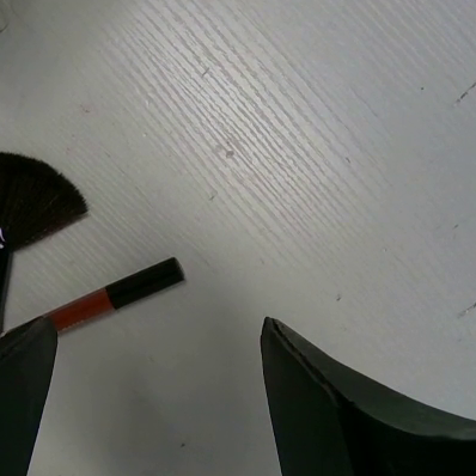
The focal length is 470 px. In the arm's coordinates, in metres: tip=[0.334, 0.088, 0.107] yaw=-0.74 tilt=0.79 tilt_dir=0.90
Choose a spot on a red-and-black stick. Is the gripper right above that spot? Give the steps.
Red-and-black stick: pixel (111, 298)
Where the gripper would land: (178, 290)
Gap right in the image ≈ -0.033 m
Gap up in the image ≈ -0.003 m
Image right, in the arm's axes = (cos(yaw), sin(yaw)) = (cos(-0.74), sin(-0.74)) = (0.738, -0.674)
Image up, in the arm's axes = (-sin(yaw), cos(yaw)) = (0.674, 0.738)
Move = gap right · image right + gap up · image up = -0.033 · (0.738, -0.674) + (-0.003) · (0.674, 0.738) = (-0.026, 0.020) m
Goal = tip + move = (0.334, 0.088) + (-0.026, 0.020) = (0.308, 0.108) m
Distance to move = √((-0.026)² + 0.020²) = 0.033 m
Lined up (within 0.02 m)? 0.033 ≥ 0.02, so no
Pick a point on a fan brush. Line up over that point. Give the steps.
Fan brush: pixel (7, 199)
Where the gripper would land: (178, 290)
Gap right in the image ≈ -0.087 m
Gap up in the image ≈ 0.046 m
Image right, in the arm's axes = (cos(yaw), sin(yaw)) = (cos(-0.74), sin(-0.74)) = (0.738, -0.674)
Image up, in the arm's axes = (-sin(yaw), cos(yaw)) = (0.674, 0.738)
Move = gap right · image right + gap up · image up = -0.087 · (0.738, -0.674) + 0.046 · (0.674, 0.738) = (-0.033, 0.093) m
Goal = tip + move = (0.334, 0.088) + (-0.033, 0.093) = (0.301, 0.181) m
Distance to move = √((-0.033)² + 0.093²) = 0.099 m
Already lined up (within 0.02 m)? 0.099 ≥ 0.02, so no
